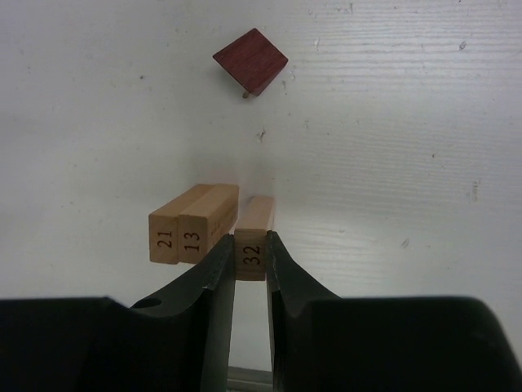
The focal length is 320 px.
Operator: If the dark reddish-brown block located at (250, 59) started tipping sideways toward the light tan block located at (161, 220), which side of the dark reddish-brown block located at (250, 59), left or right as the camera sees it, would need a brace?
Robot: Left
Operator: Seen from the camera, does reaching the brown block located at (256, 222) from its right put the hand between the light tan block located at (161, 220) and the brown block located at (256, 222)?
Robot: No
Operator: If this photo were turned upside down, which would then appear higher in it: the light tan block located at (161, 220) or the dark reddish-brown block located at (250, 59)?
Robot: The light tan block
